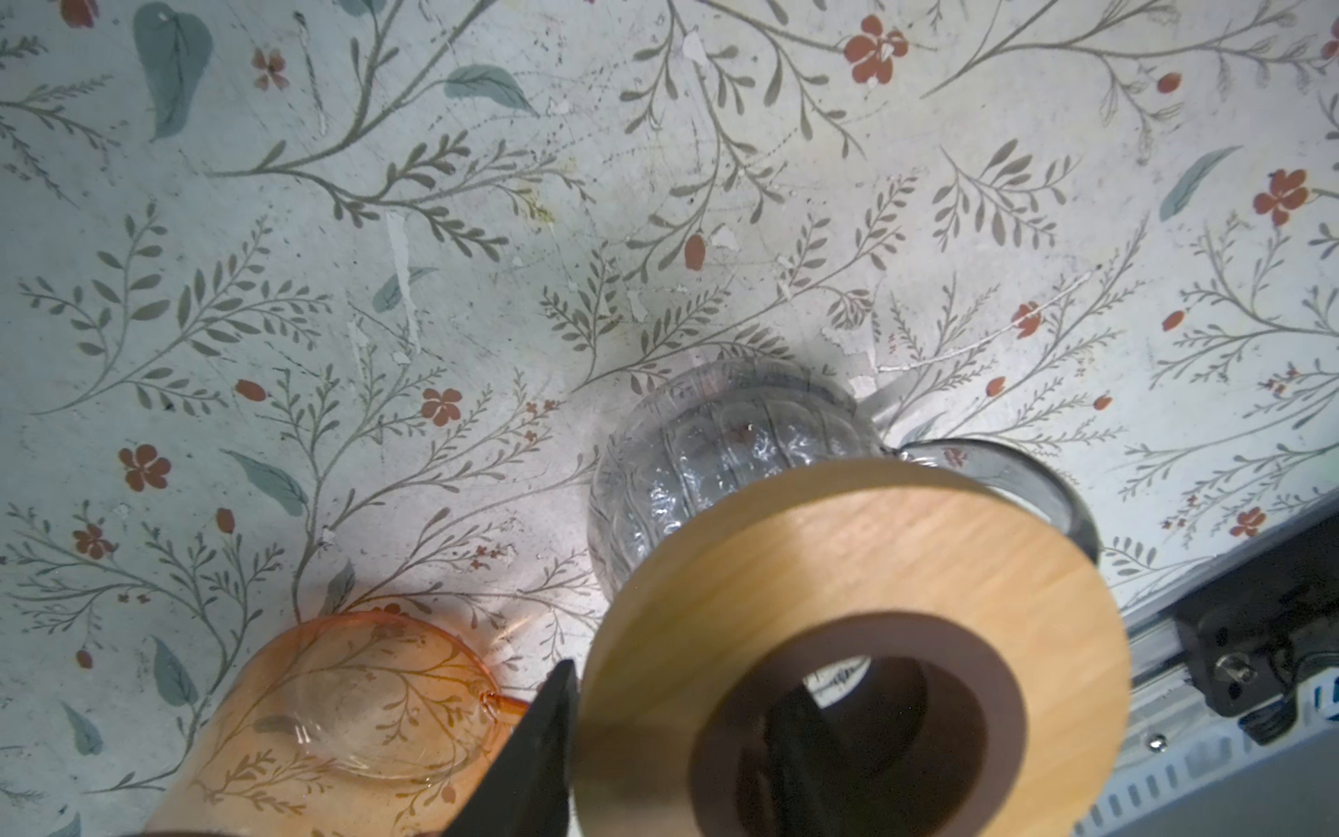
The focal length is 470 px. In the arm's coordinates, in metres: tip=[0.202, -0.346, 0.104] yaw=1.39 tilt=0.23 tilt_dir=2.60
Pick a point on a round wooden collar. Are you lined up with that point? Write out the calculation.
Round wooden collar: pixel (862, 556)
Going straight down, the gripper lands at: (665, 690)
Offset right in the picture ≈ 0.028 m
Offset up in the picture ≈ 0.038 m
Picture right, in the arm's axes = (cos(yaw), sin(yaw)) = (cos(1.39), sin(1.39)) = (0.180, 0.984)
Picture up, in the arm's axes = (-sin(yaw), cos(yaw)) = (-0.984, 0.180)
Move = offset right · picture right + offset up · picture up = 0.028 · (0.180, 0.984) + 0.038 · (-0.984, 0.180) = (-0.032, 0.034) m
New position = tip + move = (0.202, -0.346) + (-0.032, 0.034) = (0.170, -0.312) m
Length of the move = √((-0.032)² + 0.034²) = 0.047 m
Lined up (within 0.02 m)? 0.047 ≥ 0.02, so no
